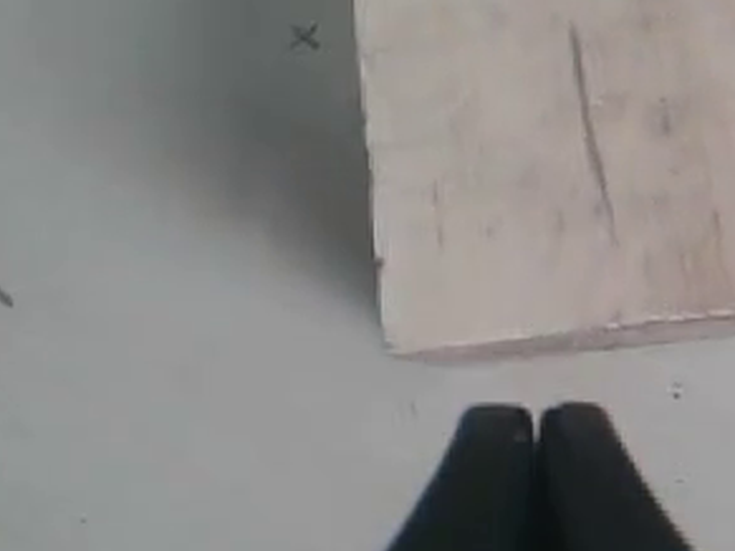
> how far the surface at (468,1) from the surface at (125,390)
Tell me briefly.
Roughly 5.8 in.
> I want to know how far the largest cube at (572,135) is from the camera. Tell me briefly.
Looks like 9.3 in.
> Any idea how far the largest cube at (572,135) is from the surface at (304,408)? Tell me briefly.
4.8 in
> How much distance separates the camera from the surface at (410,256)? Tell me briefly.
Estimated at 9.4 in.
